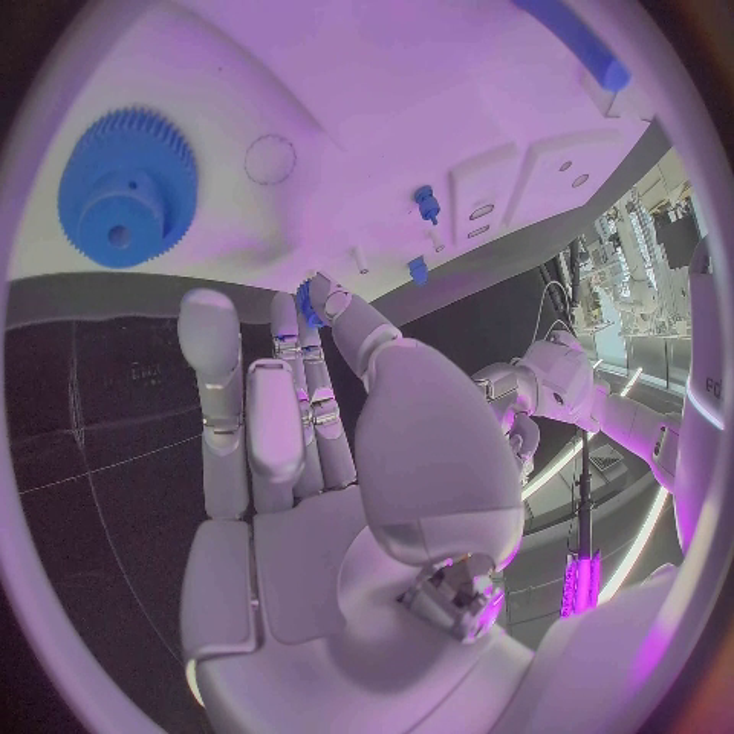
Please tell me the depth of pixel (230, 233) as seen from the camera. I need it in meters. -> About 0.095 metres.
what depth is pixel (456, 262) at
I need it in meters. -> About 0.280 metres.
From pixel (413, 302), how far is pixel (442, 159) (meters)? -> About 0.359 metres.
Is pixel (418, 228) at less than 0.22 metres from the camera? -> Yes.
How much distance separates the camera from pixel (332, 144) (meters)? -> About 0.073 metres.
